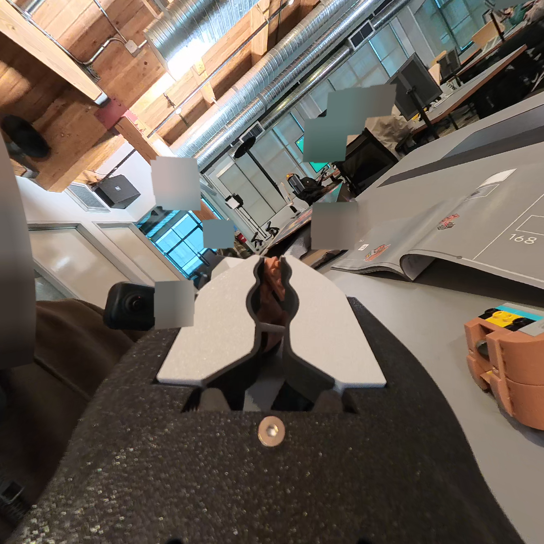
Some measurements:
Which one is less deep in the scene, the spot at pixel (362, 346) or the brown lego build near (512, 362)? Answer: spot at pixel (362, 346)
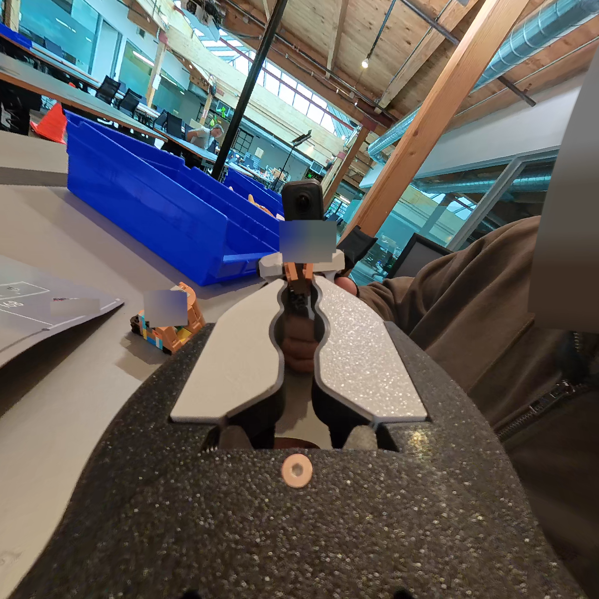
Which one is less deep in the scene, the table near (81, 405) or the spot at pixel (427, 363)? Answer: spot at pixel (427, 363)
